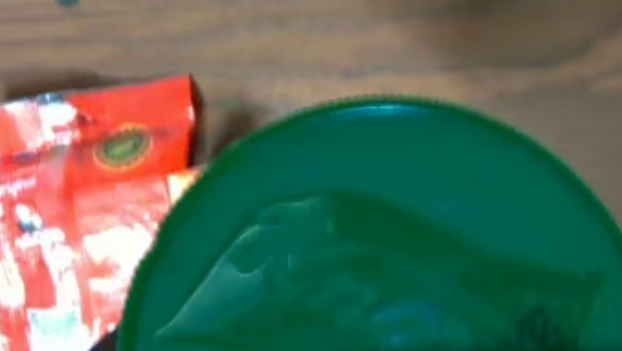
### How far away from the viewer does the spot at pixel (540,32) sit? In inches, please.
11.2 in

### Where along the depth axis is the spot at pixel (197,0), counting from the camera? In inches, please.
12.3 in

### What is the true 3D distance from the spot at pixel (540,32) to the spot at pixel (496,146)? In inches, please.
9.6 in

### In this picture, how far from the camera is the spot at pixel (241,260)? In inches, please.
2.7 in

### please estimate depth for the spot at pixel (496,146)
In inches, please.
2.8 in

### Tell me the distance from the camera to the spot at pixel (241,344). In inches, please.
2.7 in

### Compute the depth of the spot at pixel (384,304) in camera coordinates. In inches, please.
2.6 in

